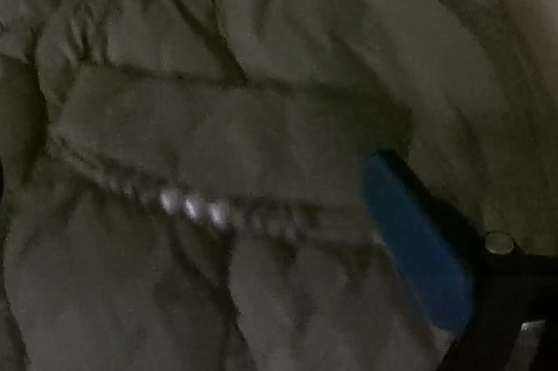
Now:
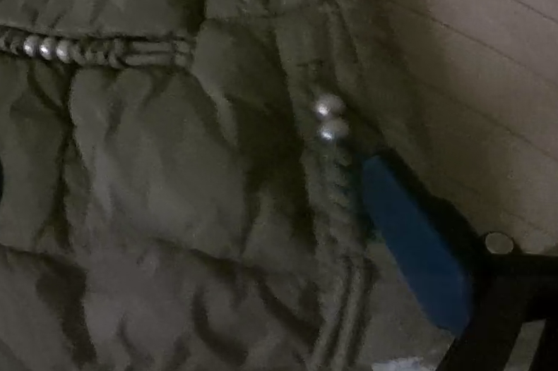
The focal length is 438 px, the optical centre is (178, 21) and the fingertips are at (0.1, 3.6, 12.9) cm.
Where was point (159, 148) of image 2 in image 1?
[358, 350]
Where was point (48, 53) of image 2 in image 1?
[196, 214]
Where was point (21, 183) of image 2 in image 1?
out of view
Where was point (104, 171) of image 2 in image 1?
out of view
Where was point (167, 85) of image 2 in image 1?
[363, 271]
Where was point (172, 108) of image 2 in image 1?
[371, 300]
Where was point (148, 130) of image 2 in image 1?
[343, 329]
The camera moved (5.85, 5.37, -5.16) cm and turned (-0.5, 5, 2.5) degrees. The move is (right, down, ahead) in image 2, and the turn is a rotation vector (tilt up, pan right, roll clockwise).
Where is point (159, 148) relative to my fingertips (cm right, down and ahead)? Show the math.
Match in image 1: (358, 350)
Lens distortion: too large to triangulate
Depth by eye ≈ 16.1 cm
Right of the camera = (x − centre x) × depth ÷ focal length = (159 − 178) × 16.1 ÷ 438 = -0.7 cm
Down from the camera = (y − centre y) × depth ÷ focal length = (148 − 21) × 16.1 ÷ 438 = 4.7 cm
Offset = (right, down, depth) − fingertips = (-0.7, 4.7, 16.1) − (0.1, 3.6, 12.9) = (-0.8, 1.1, 3.2) cm
Between the fingers? no
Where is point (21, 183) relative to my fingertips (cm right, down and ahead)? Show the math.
Match in image 1: out of view, so can't triangulate
Depth by eye ≈ 16.9 cm
Right of the camera ≈ -6.7 cm
Down from the camera ≈ 6.9 cm
Offset = (right, down, depth) − fingertips = (-6.7, 6.9, 16.9) − (0.1, 3.6, 12.9) = (-6.8, 3.3, 4.0) cm
Between the fingers? no
